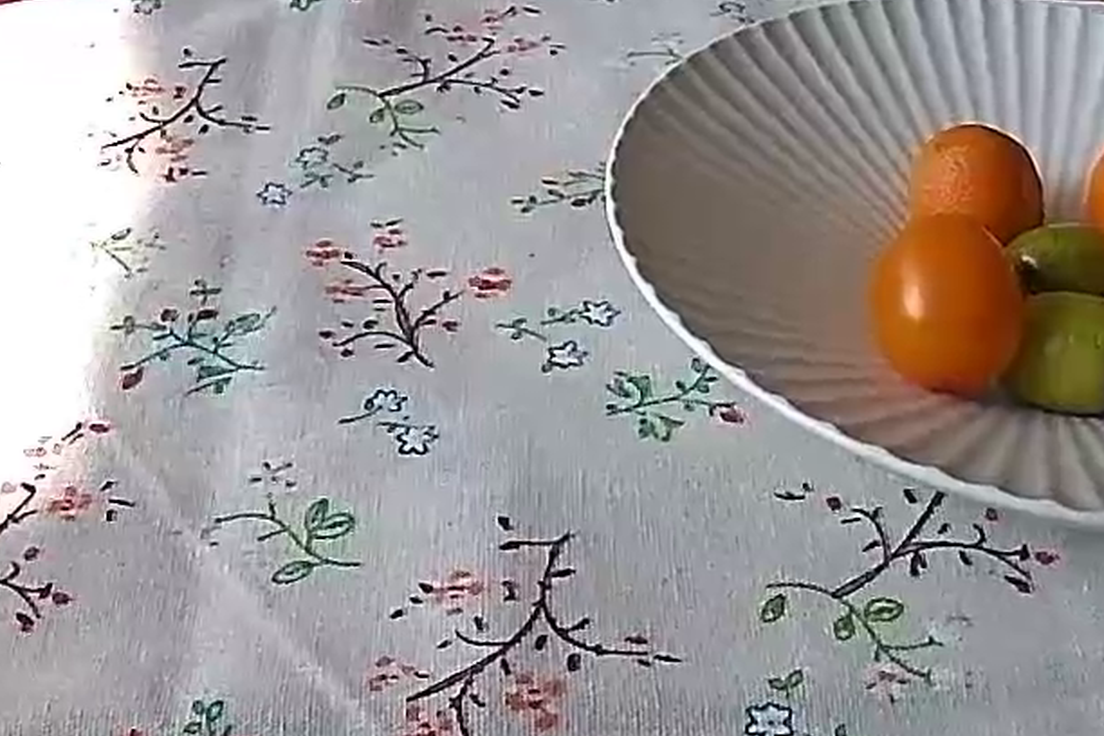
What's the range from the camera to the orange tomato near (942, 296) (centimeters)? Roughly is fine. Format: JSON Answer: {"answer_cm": 27}
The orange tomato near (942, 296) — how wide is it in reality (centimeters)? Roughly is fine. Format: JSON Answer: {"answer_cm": 3}
